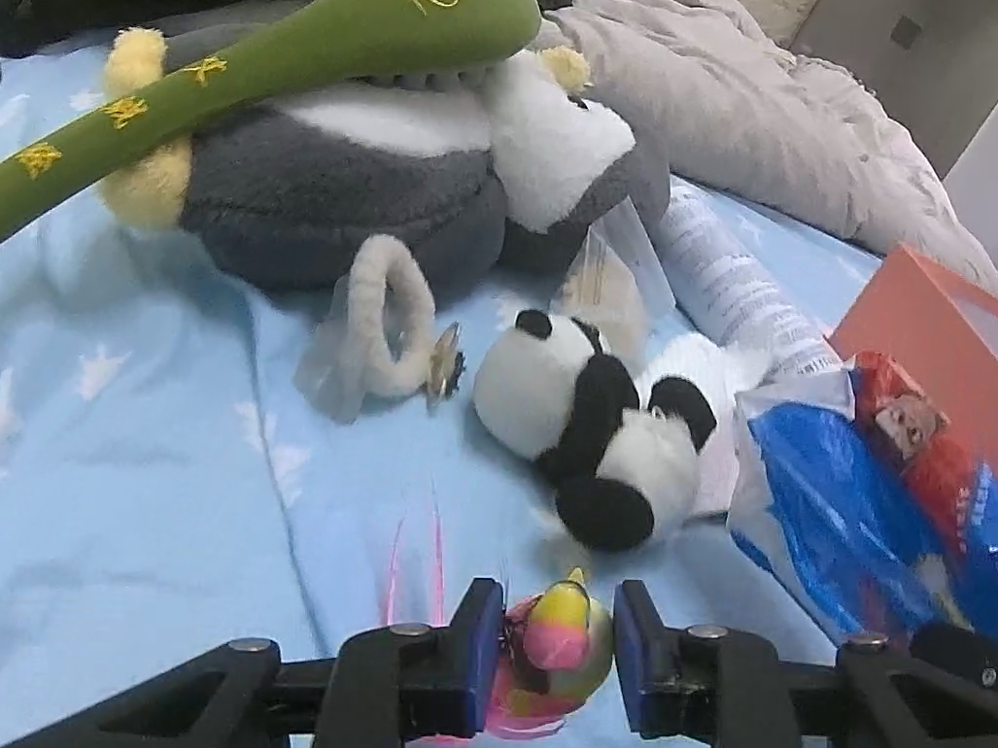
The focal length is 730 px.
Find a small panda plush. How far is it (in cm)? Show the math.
Position in the image: (558, 399)
Endpoints: (478, 372), (695, 496)
Span in pixels = sqrt((695 - 478)^2 + (496 - 372)^2) = 250 px
Real span: about 10.0 cm
Depth = focal length * real span / span in pixels = 730 * 10.0 / 250 = 29.2 cm
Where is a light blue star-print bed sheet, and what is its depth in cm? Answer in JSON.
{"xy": [77, 473], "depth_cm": 20.1}
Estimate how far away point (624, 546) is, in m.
0.26
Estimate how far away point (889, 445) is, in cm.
23.7
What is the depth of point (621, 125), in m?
0.38
